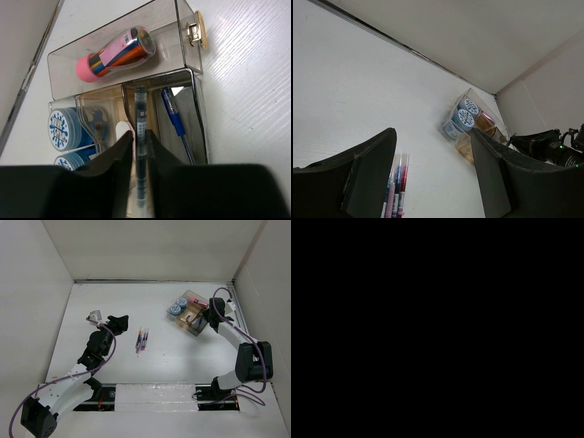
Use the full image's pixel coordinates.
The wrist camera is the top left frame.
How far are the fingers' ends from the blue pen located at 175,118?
3.6 inches

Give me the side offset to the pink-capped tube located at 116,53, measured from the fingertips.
left: 1.3 inches

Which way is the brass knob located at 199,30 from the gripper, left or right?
right

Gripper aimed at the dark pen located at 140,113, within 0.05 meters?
yes

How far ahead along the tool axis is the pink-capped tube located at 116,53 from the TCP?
4.9 inches

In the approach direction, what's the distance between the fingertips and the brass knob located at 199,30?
3.9 inches

